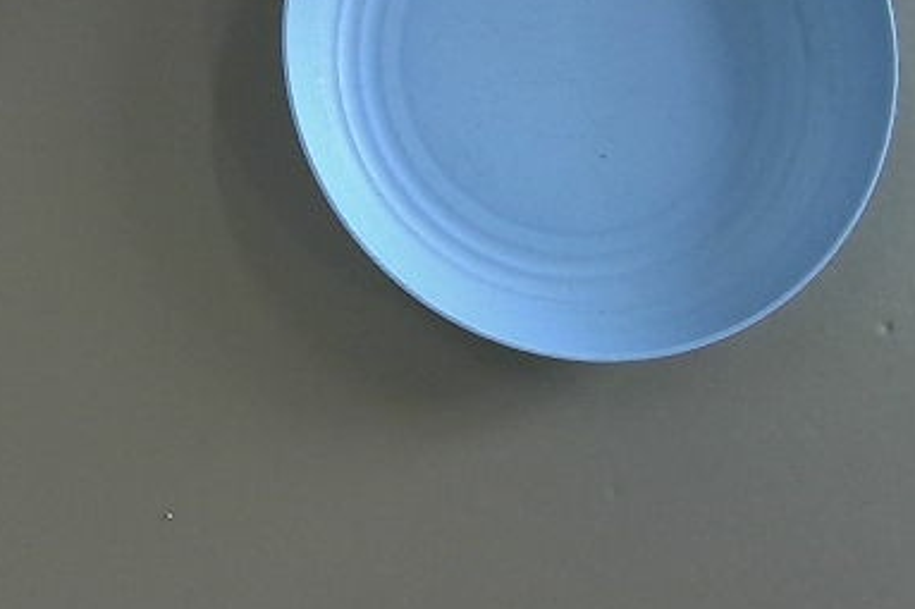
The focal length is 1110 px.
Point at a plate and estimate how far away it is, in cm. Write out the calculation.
Position in the image: (591, 27)
Endpoints: (285, 52), (897, 52)
Span in the image = 897 − 285 = 612 px
Real span ≈ 22.6 cm
Distance = focal length × real span / span in the image = 1110 × 22.6 / 612 = 41.0 cm
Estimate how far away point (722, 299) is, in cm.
39.9
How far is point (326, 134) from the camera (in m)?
0.39
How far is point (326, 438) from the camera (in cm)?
39.6
